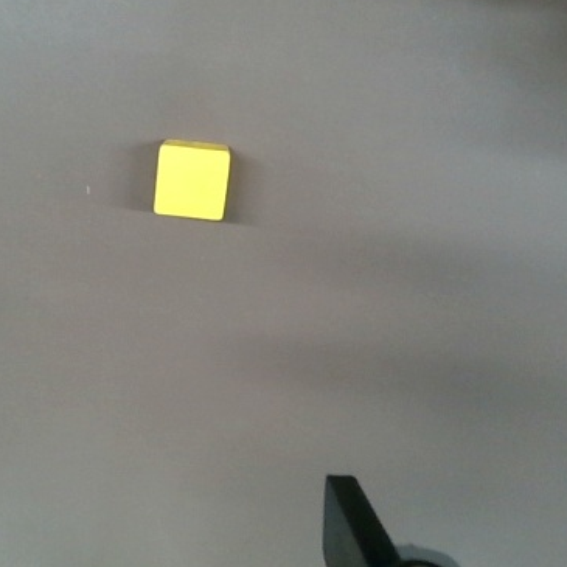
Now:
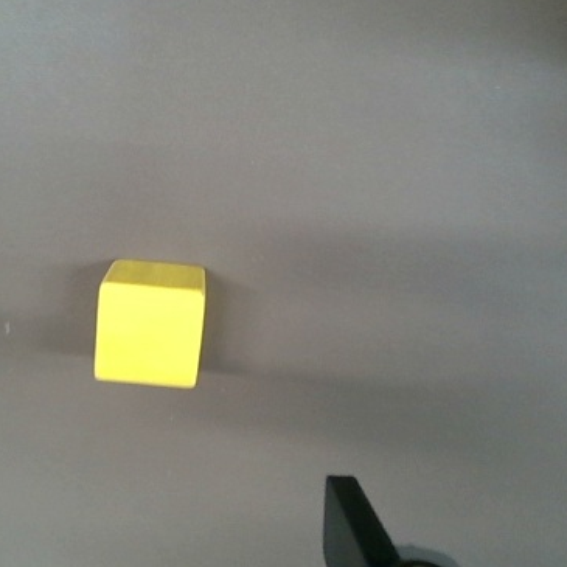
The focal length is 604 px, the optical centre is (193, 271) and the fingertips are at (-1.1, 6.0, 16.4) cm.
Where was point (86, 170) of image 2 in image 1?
[145, 75]
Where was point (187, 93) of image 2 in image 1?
[217, 20]
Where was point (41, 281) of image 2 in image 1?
[111, 156]
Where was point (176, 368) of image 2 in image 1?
[209, 209]
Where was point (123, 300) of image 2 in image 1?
[174, 158]
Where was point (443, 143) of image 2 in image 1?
[399, 58]
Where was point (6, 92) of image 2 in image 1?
[92, 18]
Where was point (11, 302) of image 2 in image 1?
[91, 170]
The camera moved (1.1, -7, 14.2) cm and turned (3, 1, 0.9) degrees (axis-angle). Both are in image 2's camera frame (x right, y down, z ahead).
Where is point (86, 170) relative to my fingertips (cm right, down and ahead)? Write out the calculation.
Same point in image 1: (145, 75)
Lens distortion: small
Corrected for the turn = (145, 75) rotated by (-3, -1, -0.9) degrees = (132, 110)
Shift in y = 110 − 170 = -60 px
Pixels from centre = 110 − 271 = -161 px
Depth = (focal length × move down − pixels from centre × move ahead) / shift = (604 × (-7) − (-161) × 14.2) / (-60) = (-4228 − (-2286.2)) / (-60) = -1941.8 / (-60) = 32.4 cm
Right of the camera = (x − centre x) × depth / focal length = (86 − 193) × 32.4 / 604 = -5.7 cm
Down from the camera = (y − centre y) × depth / focal length = (170 − 271) × 32.4 / 604 = -5.4 cm
Offset = (right, down, depth) − fingertips = (-5.7, -5.4, 32.4) − (-1.1, 6.0, 16.4) = (-4.6, -11.4, 16.0) cm
Is that point where the fingertips would close? no
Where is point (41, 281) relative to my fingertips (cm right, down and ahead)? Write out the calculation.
Same point in image 1: (111, 156)
Lens distortion: small
Corrected for the turn = (111, 156) rotated by (-3, -1, -0.9) degrees = (99, 190)
Shift in y = 190 − 281 = -91 px
Pixels from centre = 190 − 271 = -81 px
Depth = (focal length × move down − pixels from centre × move ahead) / shift = (604 × (-7) − (-81) × 14.2) / (-91) = (-4228 − (-1150.2)) / (-91) = -3077.8 / (-91) = 33.8 cm
Right of the camera = (x − centre x) × depth / focal length = (41 − 193) × 33.8 / 604 = -8.5 cm
Down from the camera = (y − centre y) × depth / focal length = (281 − 271) × 33.8 / 604 = 0.6 cm
Offset = (right, down, depth) − fingertips = (-8.5, 0.6, 33.8) − (-1.1, 6.0, 16.4) = (-7.4, -5.4, 17.4) cm
Is that point where the fingertips would close? no
